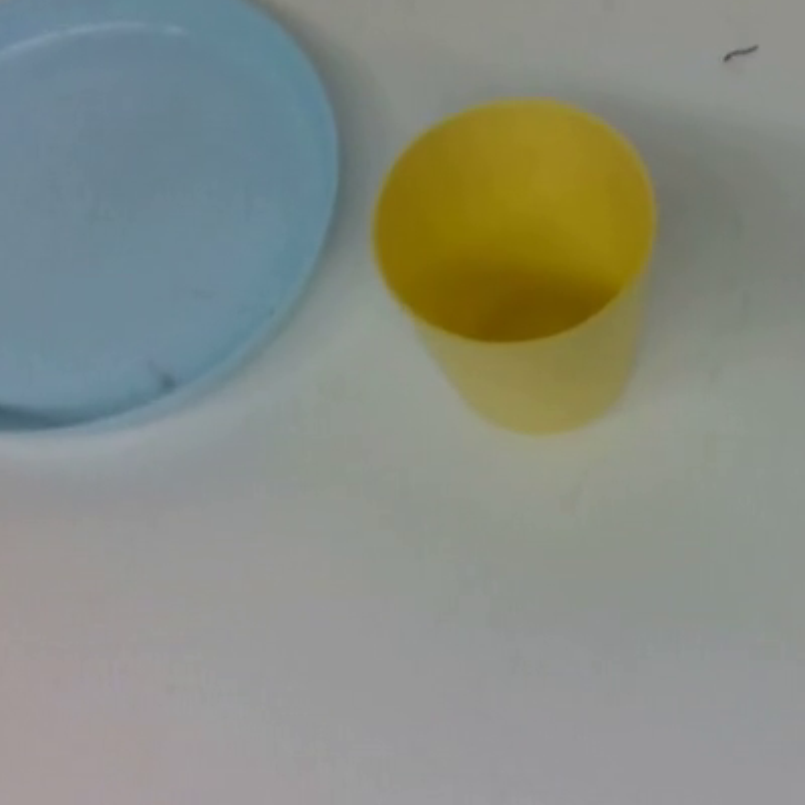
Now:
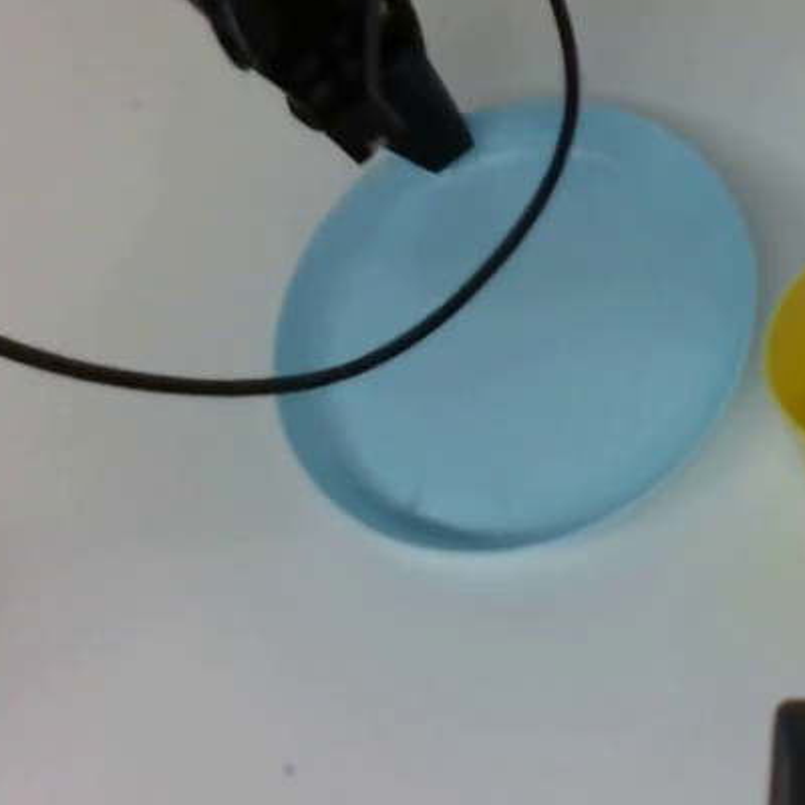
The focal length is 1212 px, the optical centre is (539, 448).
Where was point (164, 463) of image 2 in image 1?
out of view
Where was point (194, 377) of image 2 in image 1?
out of view
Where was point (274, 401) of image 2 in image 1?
out of view
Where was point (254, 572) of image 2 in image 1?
out of view
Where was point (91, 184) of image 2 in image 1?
out of view
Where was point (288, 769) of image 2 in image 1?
out of view
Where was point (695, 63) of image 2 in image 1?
out of view
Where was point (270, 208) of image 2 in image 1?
out of view
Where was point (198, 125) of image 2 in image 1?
out of view
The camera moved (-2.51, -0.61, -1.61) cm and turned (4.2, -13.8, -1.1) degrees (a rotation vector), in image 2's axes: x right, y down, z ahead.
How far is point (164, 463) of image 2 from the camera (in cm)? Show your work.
Same point in image 1: out of view, so can't triangulate
Estimated depth ~ 50.5 cm
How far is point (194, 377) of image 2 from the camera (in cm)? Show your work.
Same point in image 1: out of view, so can't triangulate
Estimated depth ~ 52.0 cm
